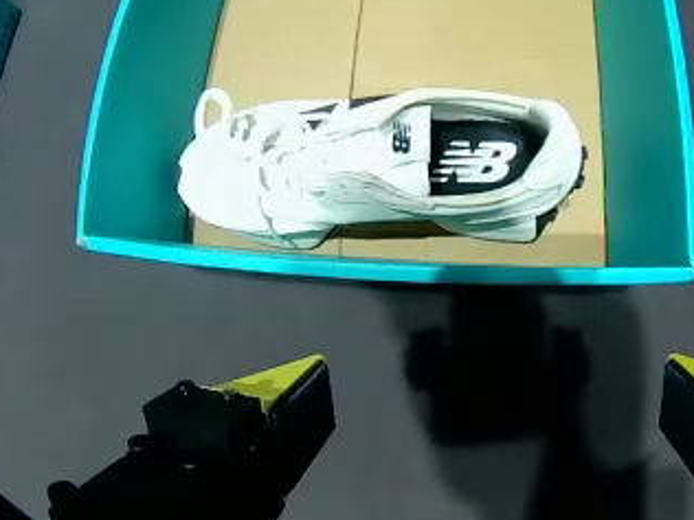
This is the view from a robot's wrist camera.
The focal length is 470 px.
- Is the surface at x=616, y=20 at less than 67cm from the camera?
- Yes
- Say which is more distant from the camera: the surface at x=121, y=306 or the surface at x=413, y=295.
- The surface at x=121, y=306
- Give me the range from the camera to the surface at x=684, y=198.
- 19.2cm
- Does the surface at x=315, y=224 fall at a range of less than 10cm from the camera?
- No
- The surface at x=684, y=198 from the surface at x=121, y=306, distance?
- 46.7cm
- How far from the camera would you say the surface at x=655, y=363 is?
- 31.5cm
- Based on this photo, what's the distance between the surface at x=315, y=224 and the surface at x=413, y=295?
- 10.4cm
